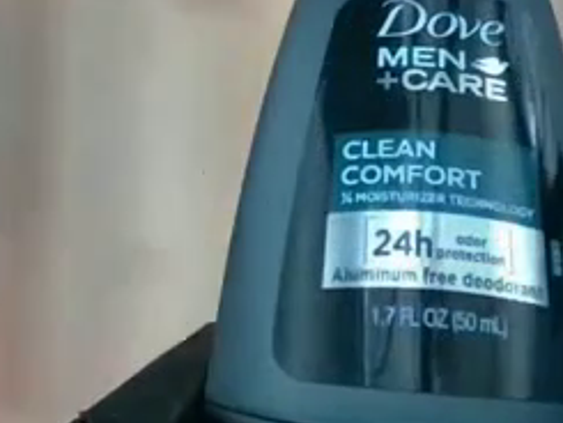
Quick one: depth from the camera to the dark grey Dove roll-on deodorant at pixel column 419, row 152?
Approx. 80 mm

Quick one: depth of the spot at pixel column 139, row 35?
Approx. 266 mm

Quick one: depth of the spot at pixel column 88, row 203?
Approx. 248 mm

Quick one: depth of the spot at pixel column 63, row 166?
Approx. 253 mm

